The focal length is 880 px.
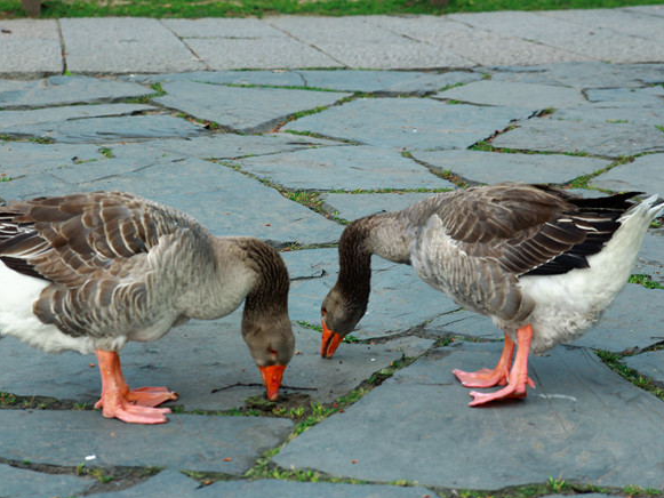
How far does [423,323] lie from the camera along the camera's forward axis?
4521 millimetres

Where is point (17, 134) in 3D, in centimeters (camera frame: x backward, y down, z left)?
(-722, -96, 262)

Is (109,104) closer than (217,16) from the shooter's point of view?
Yes

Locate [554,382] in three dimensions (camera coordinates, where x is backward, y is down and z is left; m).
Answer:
(-3.97, 0.60, -1.00)

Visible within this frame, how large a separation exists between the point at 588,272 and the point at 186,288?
64.8 inches

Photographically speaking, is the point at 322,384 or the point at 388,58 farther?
the point at 388,58

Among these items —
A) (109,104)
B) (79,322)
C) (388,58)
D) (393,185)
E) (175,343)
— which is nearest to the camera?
(79,322)

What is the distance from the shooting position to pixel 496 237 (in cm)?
377

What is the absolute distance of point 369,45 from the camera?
418 inches

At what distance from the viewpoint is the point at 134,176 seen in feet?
20.2

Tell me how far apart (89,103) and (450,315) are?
4830mm

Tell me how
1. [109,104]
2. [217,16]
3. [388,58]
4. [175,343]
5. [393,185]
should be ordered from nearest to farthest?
[175,343], [393,185], [109,104], [388,58], [217,16]

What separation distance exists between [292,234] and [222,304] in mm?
1730

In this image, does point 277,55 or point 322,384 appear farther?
point 277,55

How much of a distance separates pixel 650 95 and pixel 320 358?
5.83 m

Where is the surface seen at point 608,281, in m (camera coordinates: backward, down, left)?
(-3.62, 0.13, -1.13)

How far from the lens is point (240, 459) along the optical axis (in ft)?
10.7

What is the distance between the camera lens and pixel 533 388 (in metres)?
3.91

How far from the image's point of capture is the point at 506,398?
12.3ft

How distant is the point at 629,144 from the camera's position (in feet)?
23.5

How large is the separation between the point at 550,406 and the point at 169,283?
1674 mm

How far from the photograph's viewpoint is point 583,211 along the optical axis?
3769mm

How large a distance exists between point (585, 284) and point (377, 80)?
227 inches
